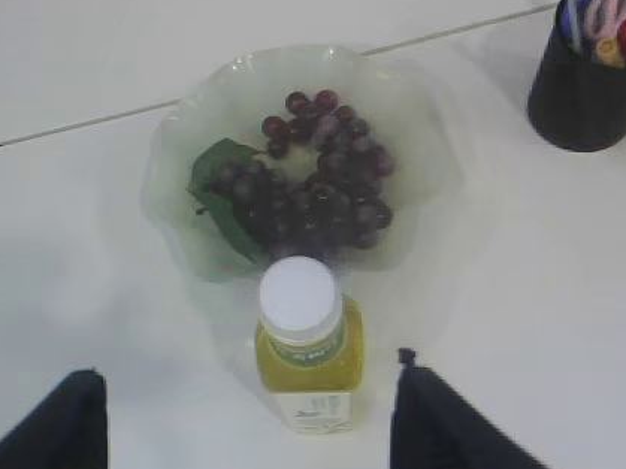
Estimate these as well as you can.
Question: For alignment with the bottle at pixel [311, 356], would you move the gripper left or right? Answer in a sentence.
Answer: To line up with the bottle at pixel [311, 356], the gripper must shift right.

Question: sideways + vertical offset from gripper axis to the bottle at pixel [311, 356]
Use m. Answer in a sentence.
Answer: The in-plane displacement from the gripper axis to the bottle at pixel [311, 356] amounts to 0.035 m right and 0.120 m down.

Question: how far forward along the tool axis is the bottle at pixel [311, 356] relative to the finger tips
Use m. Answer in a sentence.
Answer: The approach depth from the fingertips to the bottle at pixel [311, 356] is about 0.222 m.

